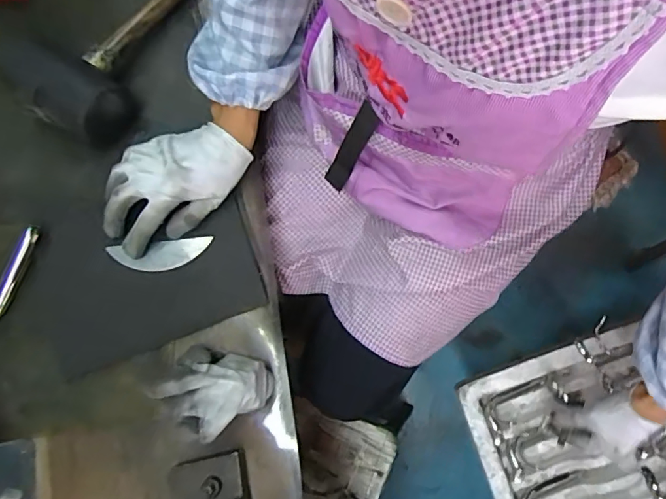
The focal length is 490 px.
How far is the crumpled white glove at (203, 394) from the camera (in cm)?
44.5
